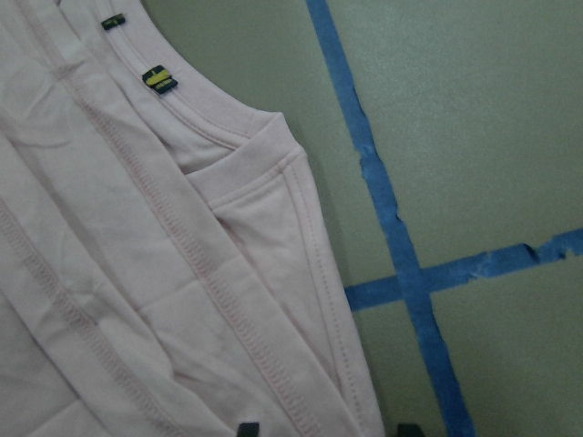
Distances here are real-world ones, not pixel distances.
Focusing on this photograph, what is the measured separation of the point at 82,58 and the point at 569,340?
249mm

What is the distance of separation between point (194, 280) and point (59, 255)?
6.1cm

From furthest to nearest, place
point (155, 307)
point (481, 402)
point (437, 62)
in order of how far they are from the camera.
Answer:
point (437, 62)
point (155, 307)
point (481, 402)

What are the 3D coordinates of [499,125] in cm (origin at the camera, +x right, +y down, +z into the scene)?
(8.8, -3.9, 17.9)

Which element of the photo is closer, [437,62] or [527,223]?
[527,223]

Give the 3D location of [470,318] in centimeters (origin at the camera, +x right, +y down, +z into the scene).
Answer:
(6.5, 3.7, 15.5)

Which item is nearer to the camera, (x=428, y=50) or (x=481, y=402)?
(x=481, y=402)

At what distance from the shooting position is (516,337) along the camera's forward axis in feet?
0.49

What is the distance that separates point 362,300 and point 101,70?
0.555 ft

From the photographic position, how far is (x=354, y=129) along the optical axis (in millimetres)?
186

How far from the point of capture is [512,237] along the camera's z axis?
16.1 cm

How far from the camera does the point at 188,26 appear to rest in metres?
0.21

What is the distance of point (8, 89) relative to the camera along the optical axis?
8.41 inches

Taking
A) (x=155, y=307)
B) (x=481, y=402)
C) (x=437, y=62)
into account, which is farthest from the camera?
(x=437, y=62)

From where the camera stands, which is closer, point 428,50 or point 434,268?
point 434,268

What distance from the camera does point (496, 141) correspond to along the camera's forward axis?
176 millimetres

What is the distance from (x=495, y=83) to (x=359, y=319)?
121 millimetres

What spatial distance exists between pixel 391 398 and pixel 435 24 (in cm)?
16.7

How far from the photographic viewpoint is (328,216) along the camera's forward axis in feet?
0.57

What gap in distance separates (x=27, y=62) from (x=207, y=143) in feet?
0.37

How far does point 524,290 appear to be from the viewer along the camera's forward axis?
15.5 cm

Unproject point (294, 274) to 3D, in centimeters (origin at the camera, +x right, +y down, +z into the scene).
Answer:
(0.1, 2.2, 16.4)

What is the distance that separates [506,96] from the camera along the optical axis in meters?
0.18
